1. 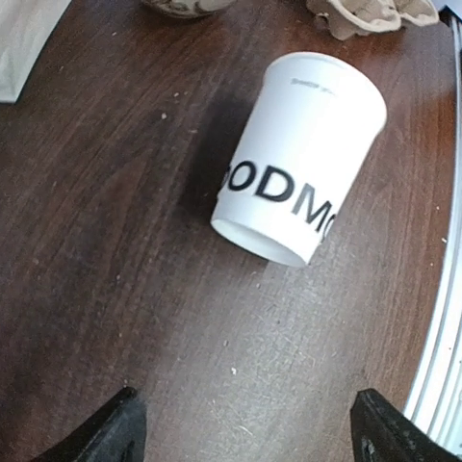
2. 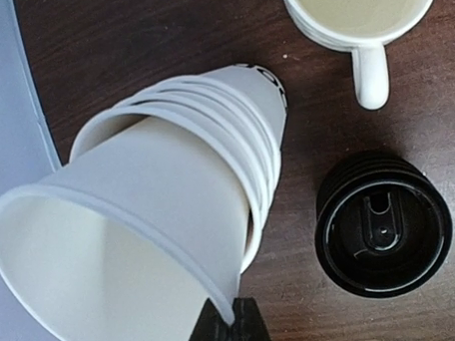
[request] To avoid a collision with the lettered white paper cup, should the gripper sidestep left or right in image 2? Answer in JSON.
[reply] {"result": "right"}
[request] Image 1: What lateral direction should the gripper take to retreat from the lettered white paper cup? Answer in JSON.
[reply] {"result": "left"}
